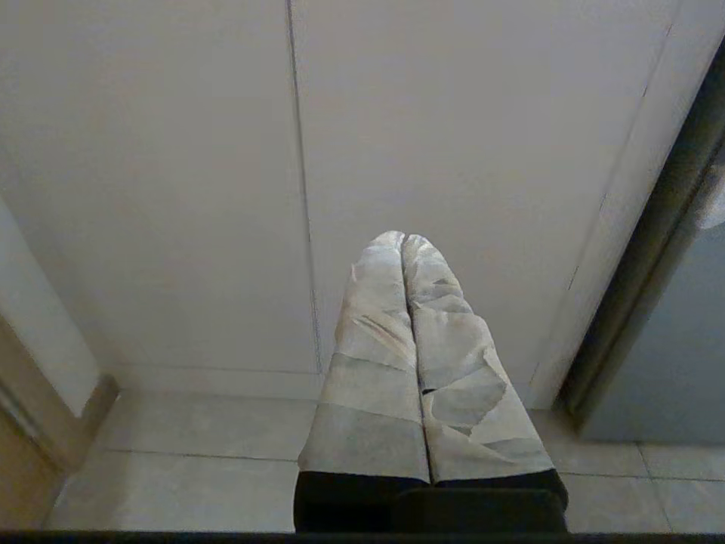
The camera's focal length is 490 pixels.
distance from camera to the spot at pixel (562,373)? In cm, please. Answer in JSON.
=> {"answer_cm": 115.3}
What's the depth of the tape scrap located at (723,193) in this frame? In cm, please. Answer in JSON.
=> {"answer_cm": 70.6}
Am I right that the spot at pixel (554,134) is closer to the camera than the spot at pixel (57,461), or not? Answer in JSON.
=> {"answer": true}
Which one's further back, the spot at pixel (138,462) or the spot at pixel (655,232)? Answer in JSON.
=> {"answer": "spot at pixel (138,462)"}
